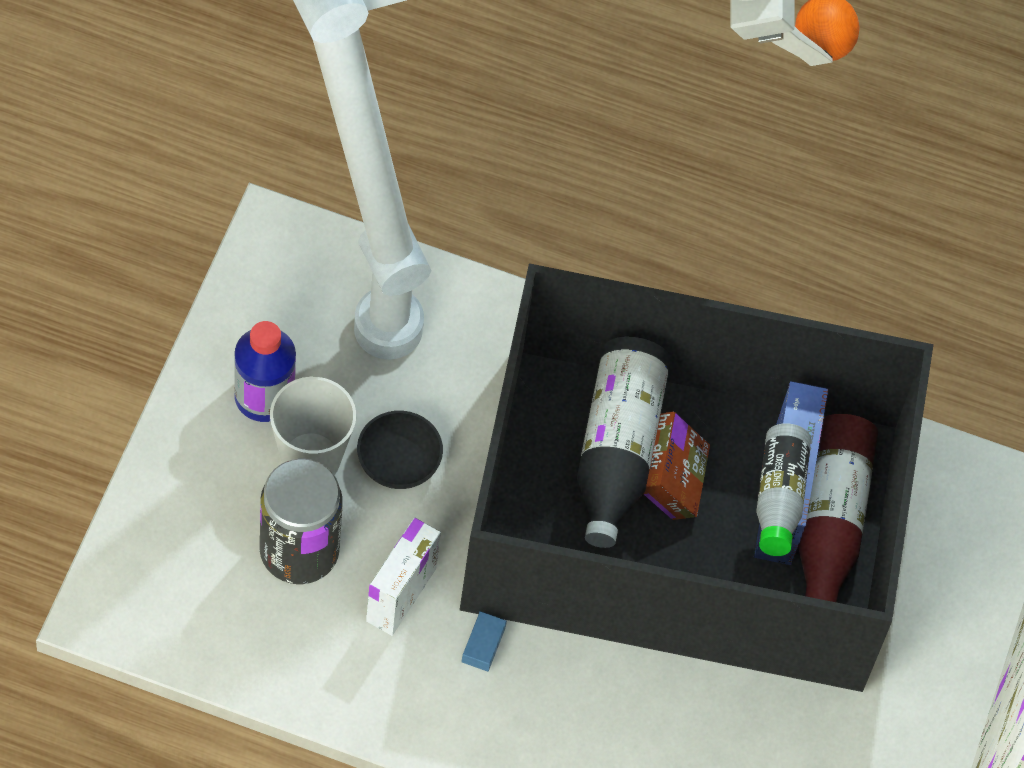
The distance between the lens and the cup @ (313, 421) is 3.5 metres.
Taking depth into account, the cup @ (313, 421) and point (1023, 66) are 1.5 metres apart.
The picture puts the jar @ (300, 521) at a depth of 3.3 metres.
